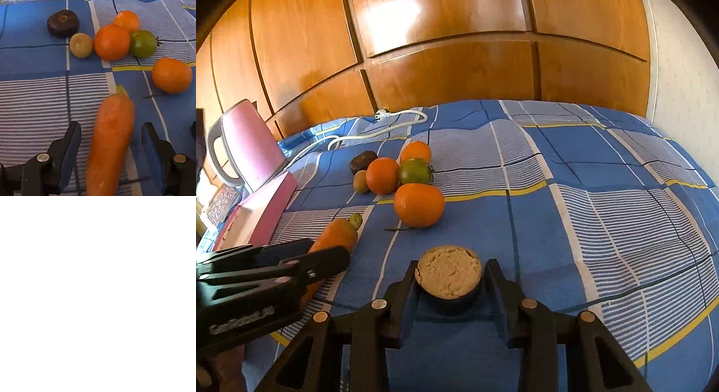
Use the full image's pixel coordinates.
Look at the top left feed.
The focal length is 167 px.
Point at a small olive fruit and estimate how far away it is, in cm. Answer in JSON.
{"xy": [81, 45], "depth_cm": 16.4}
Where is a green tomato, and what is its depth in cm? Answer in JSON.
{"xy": [143, 43], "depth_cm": 17.0}
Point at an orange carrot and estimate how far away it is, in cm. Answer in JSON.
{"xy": [109, 150], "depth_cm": 10.0}
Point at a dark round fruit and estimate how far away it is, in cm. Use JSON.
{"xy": [63, 23], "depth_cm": 18.0}
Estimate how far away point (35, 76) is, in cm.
15.2
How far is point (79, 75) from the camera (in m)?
0.161
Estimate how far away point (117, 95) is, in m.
0.124
